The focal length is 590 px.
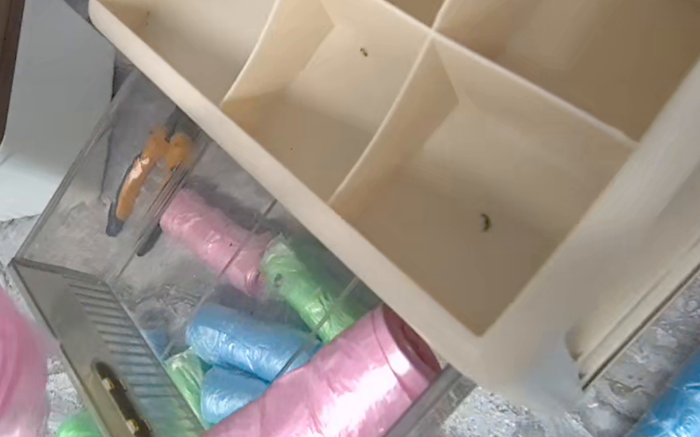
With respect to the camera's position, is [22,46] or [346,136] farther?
[22,46]

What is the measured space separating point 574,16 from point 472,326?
87 mm

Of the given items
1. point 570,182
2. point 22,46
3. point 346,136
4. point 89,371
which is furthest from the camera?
point 22,46

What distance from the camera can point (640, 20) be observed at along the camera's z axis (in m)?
0.178

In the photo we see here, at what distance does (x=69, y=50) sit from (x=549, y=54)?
461mm

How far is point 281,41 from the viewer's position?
197mm

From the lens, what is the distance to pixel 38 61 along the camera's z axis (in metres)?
0.465

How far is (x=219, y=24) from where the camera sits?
0.768 ft

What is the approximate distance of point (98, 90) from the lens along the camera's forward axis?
0.544m

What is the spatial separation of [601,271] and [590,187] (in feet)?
0.110

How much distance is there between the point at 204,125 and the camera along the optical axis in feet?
0.642

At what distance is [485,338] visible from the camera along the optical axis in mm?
143

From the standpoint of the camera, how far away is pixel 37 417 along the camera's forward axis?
0.392 feet

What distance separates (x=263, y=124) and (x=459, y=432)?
25.4cm

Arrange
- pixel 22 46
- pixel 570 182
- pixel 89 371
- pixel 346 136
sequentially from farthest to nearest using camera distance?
pixel 22 46 > pixel 89 371 > pixel 346 136 > pixel 570 182

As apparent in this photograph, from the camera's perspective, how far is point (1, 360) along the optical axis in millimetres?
109

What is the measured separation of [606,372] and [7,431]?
336 mm

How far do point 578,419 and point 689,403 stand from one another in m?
0.058

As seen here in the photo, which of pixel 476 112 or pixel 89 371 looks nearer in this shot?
pixel 476 112

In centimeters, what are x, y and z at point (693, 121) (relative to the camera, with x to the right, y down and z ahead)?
(6.1, -1.6, 13.0)

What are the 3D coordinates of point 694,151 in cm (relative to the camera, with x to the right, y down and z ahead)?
(6.2, -1.2, 13.2)

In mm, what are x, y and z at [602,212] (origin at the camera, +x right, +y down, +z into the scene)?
(49, -1, 137)

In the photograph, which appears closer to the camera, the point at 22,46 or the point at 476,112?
the point at 476,112
